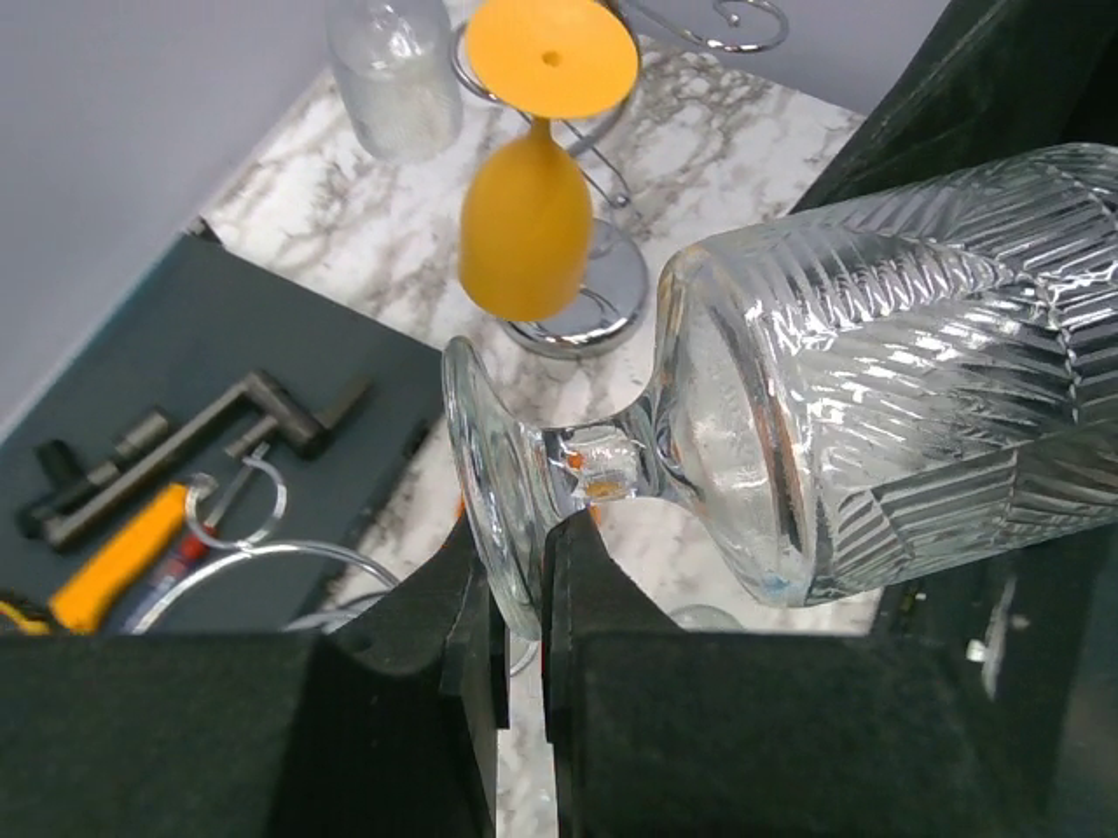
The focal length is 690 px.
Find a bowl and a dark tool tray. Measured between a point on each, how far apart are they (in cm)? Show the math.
Bowl: pixel (856, 369), depth ≈ 9.6 cm
Dark tool tray: pixel (261, 341), depth ≈ 57.2 cm
Offset across the image ≈ 30.2 cm
Depth offset = 57.2 − 9.6 = 47.6 cm
Straight-line distance = √(offset across the image² + depth offset²) = √(30.2² + 47.6²) = 56.4 cm
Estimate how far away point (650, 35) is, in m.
0.77
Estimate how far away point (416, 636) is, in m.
0.08
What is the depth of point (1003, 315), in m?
0.10
